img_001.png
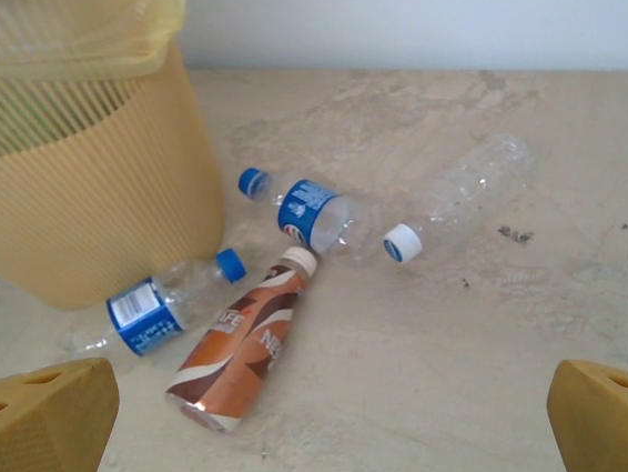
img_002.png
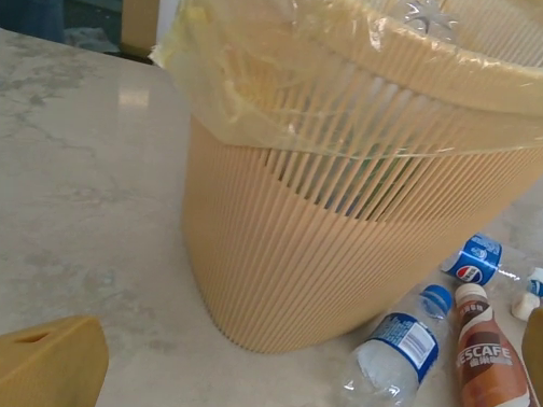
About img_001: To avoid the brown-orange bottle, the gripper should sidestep right.
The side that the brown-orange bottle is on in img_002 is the right.
